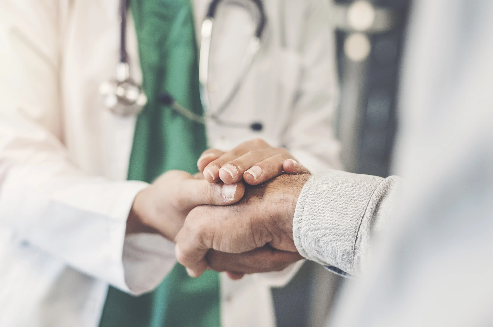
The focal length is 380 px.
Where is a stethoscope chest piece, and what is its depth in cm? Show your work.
Pixel: (123, 94)
Opposite edges: (118, 64), (133, 114)
Size in pixels = √((133 − 118)² + (114 − 64)²) = 52 px
Actual size ≈ 7.0 cm
Distance from the camera = focal length × actual size ÷ size in pixels = 380 × 7.0 ÷ 52 = 51.2 cm
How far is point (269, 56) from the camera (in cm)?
62.9
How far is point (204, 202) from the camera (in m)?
0.38
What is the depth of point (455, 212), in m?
0.16
